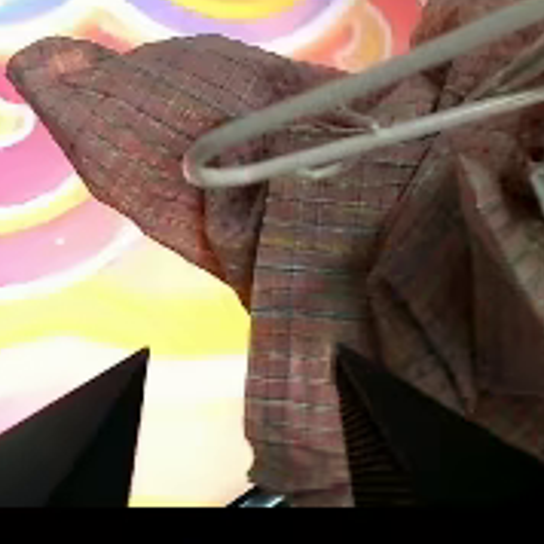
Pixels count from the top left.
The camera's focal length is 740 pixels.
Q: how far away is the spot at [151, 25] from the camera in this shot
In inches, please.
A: Close to 14.9 inches.
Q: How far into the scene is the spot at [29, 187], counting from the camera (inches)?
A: It's roughly 13.9 inches from the lens.
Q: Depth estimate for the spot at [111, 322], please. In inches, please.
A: Depth: 14.5 inches.
